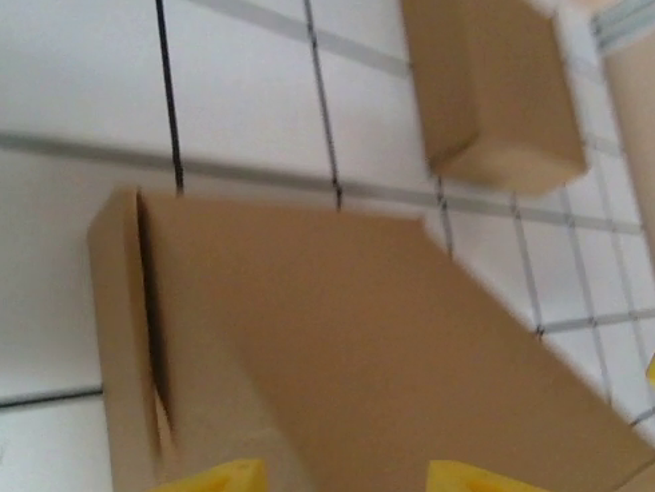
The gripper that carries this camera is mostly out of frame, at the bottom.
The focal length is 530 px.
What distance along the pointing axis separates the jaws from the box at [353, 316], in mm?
Approx. 89 mm.

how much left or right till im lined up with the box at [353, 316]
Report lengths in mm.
4 mm to the right.

